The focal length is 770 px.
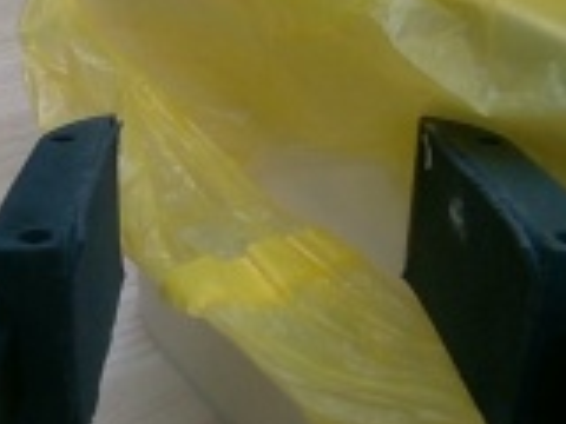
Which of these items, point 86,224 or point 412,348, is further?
point 412,348

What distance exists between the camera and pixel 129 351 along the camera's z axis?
21.9cm

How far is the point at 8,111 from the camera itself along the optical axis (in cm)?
28.3

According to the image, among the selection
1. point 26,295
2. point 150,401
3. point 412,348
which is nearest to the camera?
point 26,295

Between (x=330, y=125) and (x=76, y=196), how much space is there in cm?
4.6

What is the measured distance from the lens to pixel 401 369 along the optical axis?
112mm

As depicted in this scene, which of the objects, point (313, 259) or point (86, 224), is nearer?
point (86, 224)

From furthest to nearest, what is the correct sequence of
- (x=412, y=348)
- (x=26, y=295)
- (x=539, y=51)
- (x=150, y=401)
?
(x=150, y=401), (x=412, y=348), (x=539, y=51), (x=26, y=295)

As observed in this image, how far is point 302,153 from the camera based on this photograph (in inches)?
4.82

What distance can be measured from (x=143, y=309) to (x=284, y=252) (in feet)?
0.346

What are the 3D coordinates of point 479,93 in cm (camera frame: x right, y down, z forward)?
(2.3, -1.4, 9.4)

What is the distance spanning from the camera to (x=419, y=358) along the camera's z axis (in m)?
0.112

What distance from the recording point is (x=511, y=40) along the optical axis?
3.62 inches

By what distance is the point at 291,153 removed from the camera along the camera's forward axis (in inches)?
4.90

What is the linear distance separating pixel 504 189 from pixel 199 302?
57 millimetres

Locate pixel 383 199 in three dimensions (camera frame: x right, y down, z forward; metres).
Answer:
(0.014, -0.002, 0.115)

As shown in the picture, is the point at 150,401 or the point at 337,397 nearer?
the point at 337,397

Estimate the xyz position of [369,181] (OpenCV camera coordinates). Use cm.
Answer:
(1.2, -0.5, 11.5)

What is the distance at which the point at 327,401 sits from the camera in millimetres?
110

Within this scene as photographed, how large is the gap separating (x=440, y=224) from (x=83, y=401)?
4.5 cm

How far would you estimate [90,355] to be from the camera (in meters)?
0.081

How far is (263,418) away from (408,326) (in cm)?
9.1

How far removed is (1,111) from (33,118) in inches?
0.51
